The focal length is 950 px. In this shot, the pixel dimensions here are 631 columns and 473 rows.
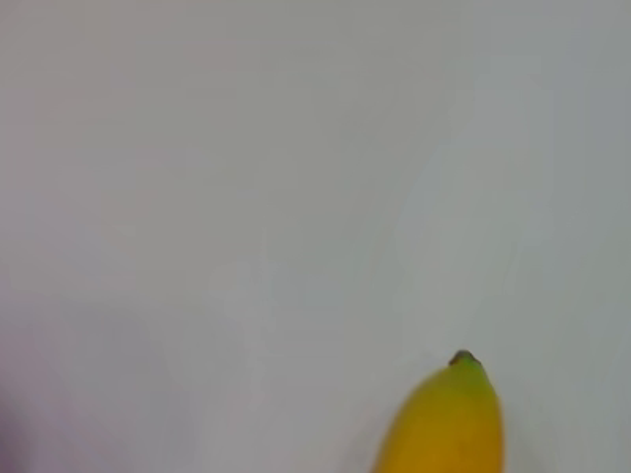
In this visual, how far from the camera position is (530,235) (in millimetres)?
370

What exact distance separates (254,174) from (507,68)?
139 mm

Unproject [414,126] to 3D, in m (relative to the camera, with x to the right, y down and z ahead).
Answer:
(0.043, -0.047, 0.413)

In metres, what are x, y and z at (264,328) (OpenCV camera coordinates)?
(-0.018, 0.032, 0.331)

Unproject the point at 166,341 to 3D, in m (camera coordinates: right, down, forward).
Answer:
(-0.051, 0.036, 0.325)

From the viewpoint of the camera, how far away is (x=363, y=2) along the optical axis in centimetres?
47.8

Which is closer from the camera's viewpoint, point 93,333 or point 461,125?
point 93,333

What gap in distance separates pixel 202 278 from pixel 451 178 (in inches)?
4.47

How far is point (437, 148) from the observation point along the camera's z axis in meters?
0.404

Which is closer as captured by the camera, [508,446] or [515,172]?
[508,446]

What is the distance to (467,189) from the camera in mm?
386

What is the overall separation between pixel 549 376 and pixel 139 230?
15.8 centimetres

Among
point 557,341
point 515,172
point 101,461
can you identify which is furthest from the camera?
point 515,172

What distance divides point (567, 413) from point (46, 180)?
0.214 meters

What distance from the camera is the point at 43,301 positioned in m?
0.333

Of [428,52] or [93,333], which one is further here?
[428,52]

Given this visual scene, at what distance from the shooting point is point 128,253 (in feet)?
1.154

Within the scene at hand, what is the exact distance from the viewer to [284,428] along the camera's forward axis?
0.303m

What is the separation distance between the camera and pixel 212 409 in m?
0.307

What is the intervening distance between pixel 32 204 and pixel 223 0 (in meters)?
0.161

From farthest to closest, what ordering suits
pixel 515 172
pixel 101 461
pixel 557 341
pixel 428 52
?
pixel 428 52
pixel 515 172
pixel 557 341
pixel 101 461

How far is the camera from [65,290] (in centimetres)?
33.7

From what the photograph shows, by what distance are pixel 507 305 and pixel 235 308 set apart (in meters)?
0.098
